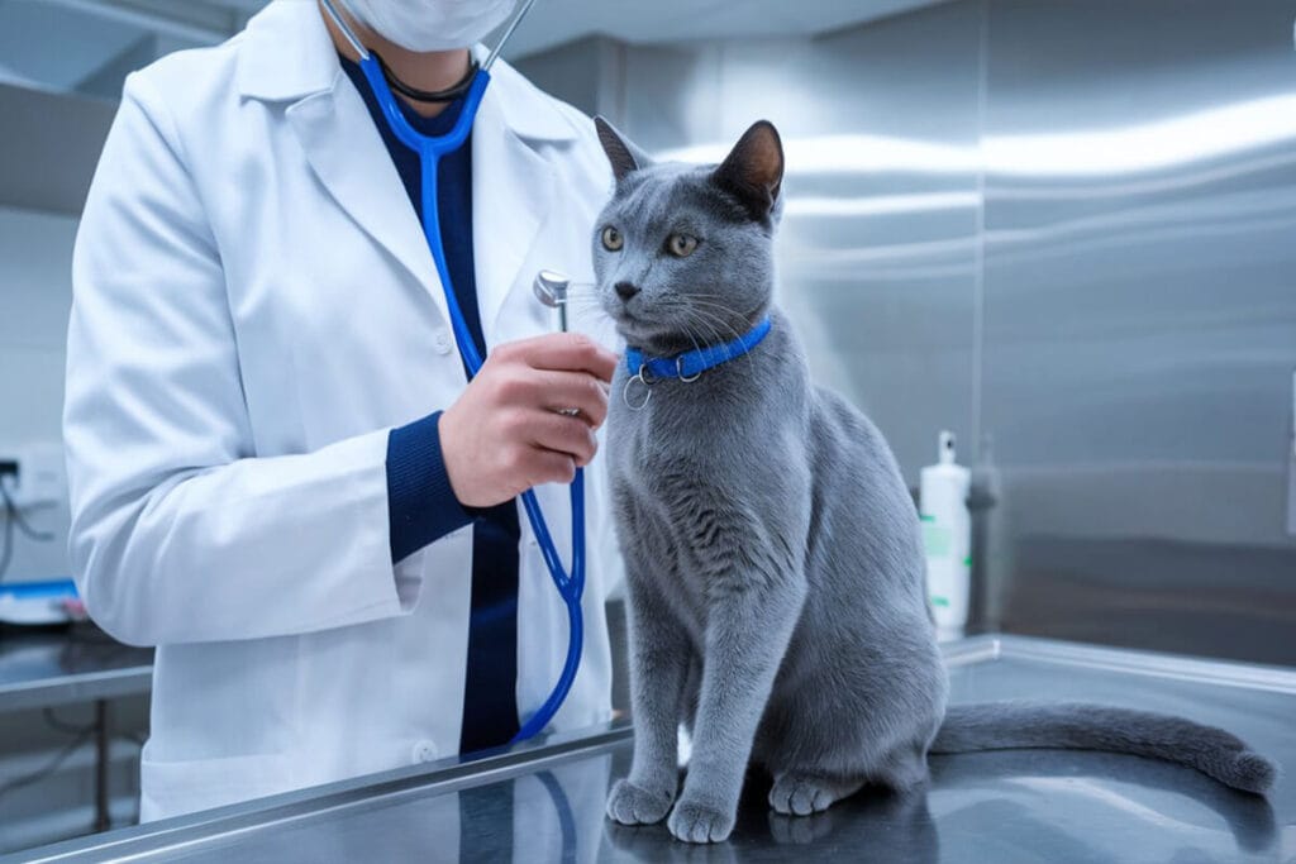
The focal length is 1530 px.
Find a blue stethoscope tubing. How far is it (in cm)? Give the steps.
Location: (475, 363)
Endpoints: (376, 57), (557, 710)
Size in the image = √((557 - 376)² + (710 - 57)²) = 678 px
True size ≈ 42.3 cm
Depth = focal length × true size / size in the image = 1530 × 42.3 / 678 = 95.5 cm
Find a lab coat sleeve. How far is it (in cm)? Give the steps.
Location: (196, 433)
Endpoints: (129, 79), (266, 635)
Size in the image = √((266 - 129)² + (635 - 79)²) = 573 px
True size ≈ 32.8 cm
Depth = focal length × true size / size in the image = 1530 × 32.8 / 573 = 87.6 cm
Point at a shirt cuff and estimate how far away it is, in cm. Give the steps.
Location: (419, 488)
Endpoints: (417, 420), (422, 547)
Size in the image = √((422 - 417)² + (547 - 420)²) = 127 px
True size ≈ 7.1 cm
Depth = focal length × true size / size in the image = 1530 × 7.1 / 127 = 85.5 cm
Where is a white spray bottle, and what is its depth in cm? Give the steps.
Location: (948, 538)
Endpoints: (942, 432), (951, 636)
Size in the image = √((951 - 942)² + (636 - 432)²) = 204 px
True size ≈ 23.5 cm
Depth = focal length × true size / size in the image = 1530 × 23.5 / 204 = 176.2 cm
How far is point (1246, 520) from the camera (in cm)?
153.0
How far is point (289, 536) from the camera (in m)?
0.87
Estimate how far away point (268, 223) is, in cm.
93.6
